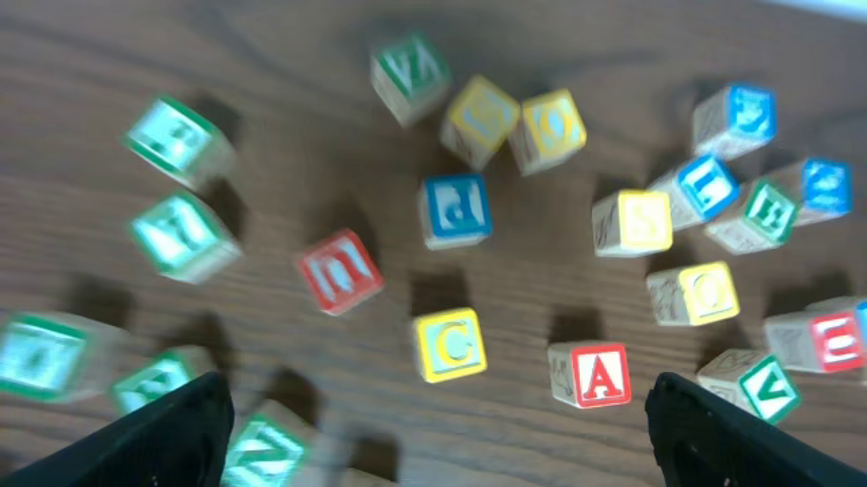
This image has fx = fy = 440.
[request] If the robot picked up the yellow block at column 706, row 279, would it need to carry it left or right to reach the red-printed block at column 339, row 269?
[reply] left
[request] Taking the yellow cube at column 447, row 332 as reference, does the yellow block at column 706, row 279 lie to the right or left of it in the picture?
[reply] right
